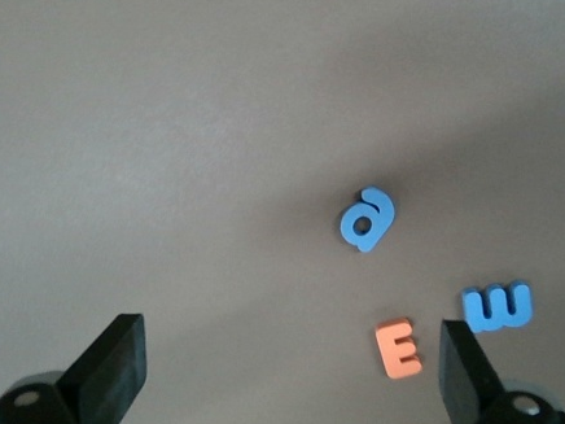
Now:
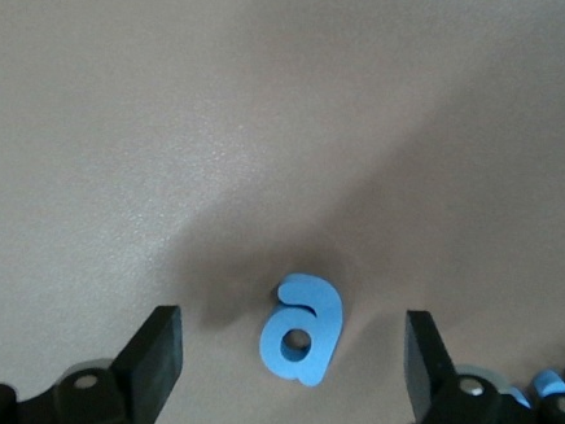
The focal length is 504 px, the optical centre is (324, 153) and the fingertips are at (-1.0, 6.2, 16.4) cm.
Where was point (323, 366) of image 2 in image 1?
[375, 242]
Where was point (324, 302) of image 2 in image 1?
[386, 205]
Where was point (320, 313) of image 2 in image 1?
[382, 210]
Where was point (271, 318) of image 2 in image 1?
[351, 207]
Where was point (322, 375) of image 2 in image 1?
[373, 247]
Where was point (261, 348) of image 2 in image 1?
[341, 224]
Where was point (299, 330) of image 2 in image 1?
[366, 217]
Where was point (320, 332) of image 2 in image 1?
[378, 221]
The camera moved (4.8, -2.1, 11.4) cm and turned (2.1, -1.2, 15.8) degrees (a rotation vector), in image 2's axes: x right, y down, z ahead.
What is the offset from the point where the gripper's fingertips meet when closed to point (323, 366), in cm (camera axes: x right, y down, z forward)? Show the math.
Same point in image 1: (375, 242)
Lens distortion: small
Corrected for the turn = (375, 242) rotated by (-2.1, 1.2, -15.8) degrees = (411, 242)
Parallax in y = 242 - 366 = -124 px
Pixels from centre = 242 - 153 = 89 px
Depth = (focal length · move down - pixels from centre · move ahead) / parallax = (504 · (-2.1) - 89 · 11.4) / (-124) = (-1058.4 - 1014.6) / (-124) = -2073 / (-124) = 16.7 cm
Right of the camera = (x - centre x) · depth / focal length = (323 - 324) · 16.7 / 504 = 0.0 cm
Down from the camera = (y - centre y) · depth / focal length = (366 - 153) · 16.7 / 504 = 7.1 cm
Offset = (right, down, depth) - fingertips = (0.0, 7.1, 16.7) - (-1.0, 6.2, 16.4) = (1.0, 0.9, 0.3) cm
Between the fingers? yes
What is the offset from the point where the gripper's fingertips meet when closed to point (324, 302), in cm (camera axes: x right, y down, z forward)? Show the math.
Same point in image 1: (386, 205)
Lens distortion: small
Corrected for the turn = (386, 205) rotated by (-2.1, 1.2, -15.8) degrees = (411, 203)
Parallax in y = 203 - 302 = -99 px
Pixels from centre = 203 - 153 = 50 px
Depth = (focal length · move down - pixels from centre · move ahead) / parallax = (504 · (-2.1) - 50 · 11.4) / (-99) = (-1058.4 - 570) / (-99) = -1628.4 / (-99) = 16.4 cm
Right of the camera = (x - centre x) · depth / focal length = (324 - 324) · 16.4 / 504 = 0.0 cm
Down from the camera = (y - centre y) · depth / focal length = (302 - 153) · 16.4 / 504 = 4.8 cm
Offset = (right, down, depth) - fingertips = (0.0, 4.8, 16.4) - (-1.0, 6.2, 16.4) = (1.0, -1.4, 0.0) cm
Between the fingers? maybe
